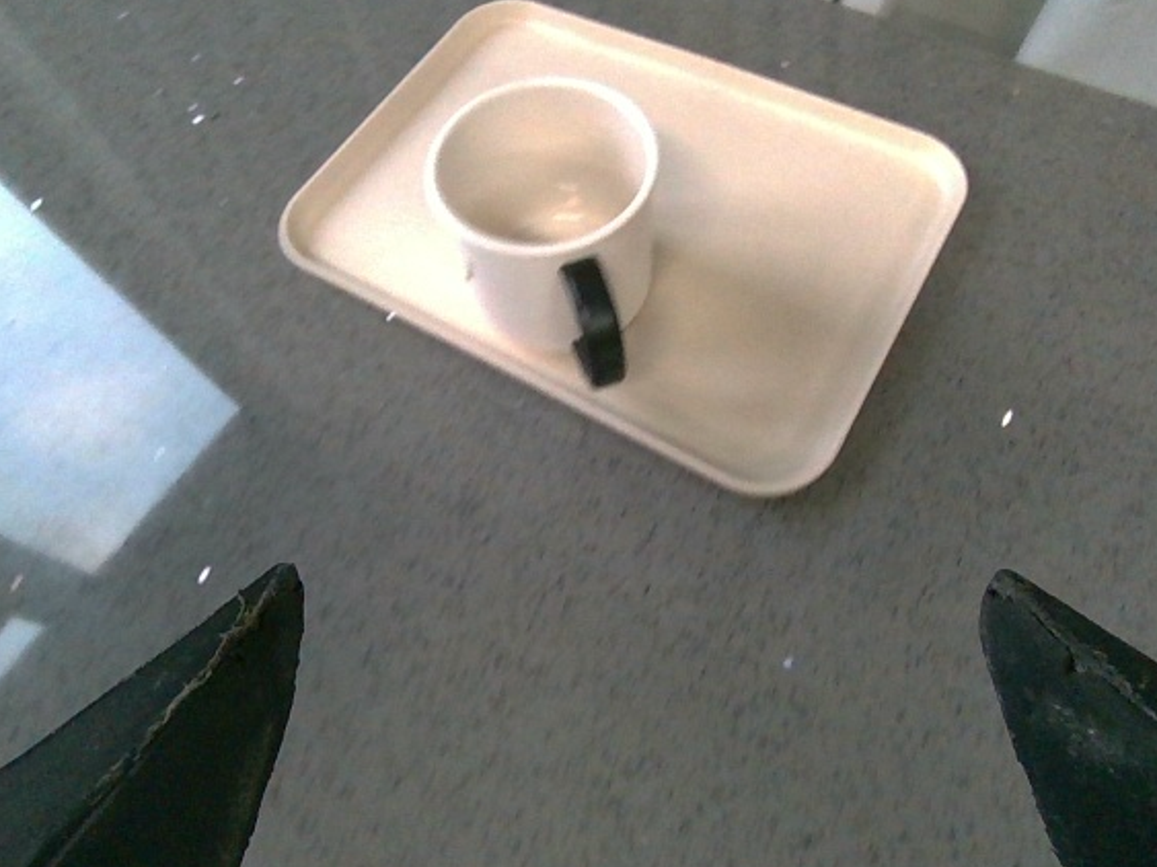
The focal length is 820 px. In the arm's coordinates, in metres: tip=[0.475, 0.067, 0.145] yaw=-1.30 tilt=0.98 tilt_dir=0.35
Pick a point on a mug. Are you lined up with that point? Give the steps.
Mug: pixel (541, 173)
Going straight down, the gripper lands at: (660, 731)
Error right in the picture ≈ -0.044 m
Error up in the picture ≈ 0.224 m
Picture right, in the arm's axes = (cos(yaw), sin(yaw)) = (cos(-1.30), sin(-1.30)) = (0.267, -0.964)
Picture up, in the arm's axes = (-sin(yaw), cos(yaw)) = (0.964, 0.267)
Move = error right · picture right + error up · picture up = -0.044 · (0.267, -0.964) + 0.224 · (0.964, 0.267) = (0.204, 0.102) m
New position = tip + move = (0.475, 0.067) + (0.204, 0.102) = (0.679, 0.169) m
Length of the move = √(0.204² + 0.102²) = 0.228 m
Lined up (within 0.02 m)? 0.228 ≥ 0.02, so no
